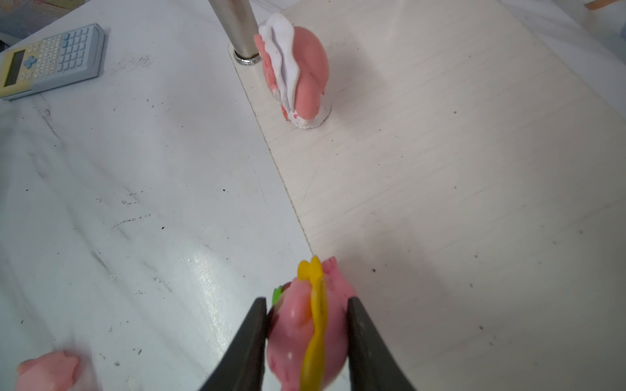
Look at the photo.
Estimate the distance between the camera and pixel <81, 149>.
1. 282 mm
2. 182 mm
Answer: 1. 282 mm
Say the depth of the yellow-flower-maned figurine @ <305, 332>.
1. 35 mm
2. 50 mm
3. 72 mm
4. 24 mm
Answer: 3. 72 mm
Compute the depth of pixel <518, 34> in camera coordinates.
1. 81 mm
2. 153 mm
3. 23 mm
4. 43 mm
Answer: 2. 153 mm
